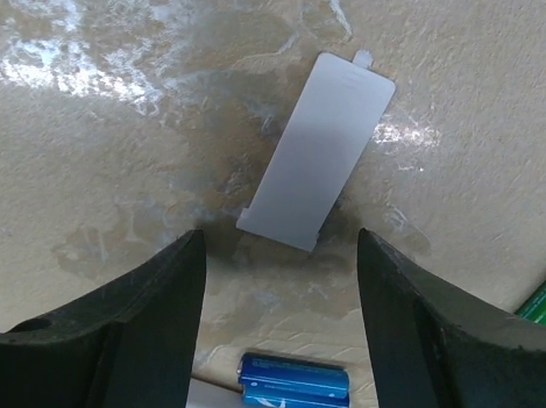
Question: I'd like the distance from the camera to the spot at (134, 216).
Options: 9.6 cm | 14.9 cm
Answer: 14.9 cm

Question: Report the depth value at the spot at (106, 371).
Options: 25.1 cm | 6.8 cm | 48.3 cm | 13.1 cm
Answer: 6.8 cm

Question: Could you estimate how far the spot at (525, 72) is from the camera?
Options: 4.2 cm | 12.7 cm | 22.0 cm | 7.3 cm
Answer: 12.7 cm

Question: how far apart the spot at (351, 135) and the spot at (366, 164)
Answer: 1.1 cm

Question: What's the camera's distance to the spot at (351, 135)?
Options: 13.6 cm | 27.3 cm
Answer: 13.6 cm

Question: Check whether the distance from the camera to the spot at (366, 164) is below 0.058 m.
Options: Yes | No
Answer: No

